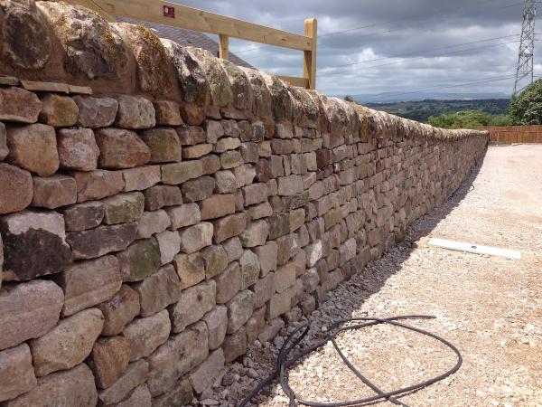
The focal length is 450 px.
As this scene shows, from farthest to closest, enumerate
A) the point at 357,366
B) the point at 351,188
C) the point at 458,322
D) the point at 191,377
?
1. the point at 351,188
2. the point at 458,322
3. the point at 357,366
4. the point at 191,377

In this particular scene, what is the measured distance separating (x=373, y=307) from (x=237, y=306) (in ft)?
6.16

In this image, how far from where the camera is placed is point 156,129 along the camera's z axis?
2.36m

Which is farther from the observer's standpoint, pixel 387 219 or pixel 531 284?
pixel 387 219

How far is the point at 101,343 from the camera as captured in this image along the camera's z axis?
2.04m

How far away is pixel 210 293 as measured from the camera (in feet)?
9.24

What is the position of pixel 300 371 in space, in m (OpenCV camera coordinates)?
(0.21, 1.19, 3.23)

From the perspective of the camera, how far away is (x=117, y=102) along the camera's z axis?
2.09 meters

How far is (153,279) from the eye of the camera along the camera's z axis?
2344 millimetres

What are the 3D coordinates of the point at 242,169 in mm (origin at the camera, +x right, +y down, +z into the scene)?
(-198, -235, 3152)

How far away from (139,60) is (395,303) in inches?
138

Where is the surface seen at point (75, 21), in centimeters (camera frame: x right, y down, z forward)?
(-81, -75, 187)

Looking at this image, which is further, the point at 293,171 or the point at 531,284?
the point at 531,284

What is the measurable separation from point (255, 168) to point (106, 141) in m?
1.42

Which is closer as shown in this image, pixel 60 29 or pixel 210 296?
pixel 60 29

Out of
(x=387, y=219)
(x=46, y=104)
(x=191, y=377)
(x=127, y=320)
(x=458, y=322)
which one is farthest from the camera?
(x=387, y=219)

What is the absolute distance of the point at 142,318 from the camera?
2.30 meters

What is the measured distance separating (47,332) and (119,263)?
44 cm

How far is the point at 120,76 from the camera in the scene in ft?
6.86

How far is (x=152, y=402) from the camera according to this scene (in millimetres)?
2381

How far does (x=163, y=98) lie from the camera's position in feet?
7.88

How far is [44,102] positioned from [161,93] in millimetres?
692

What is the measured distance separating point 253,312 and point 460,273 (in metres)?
3.46
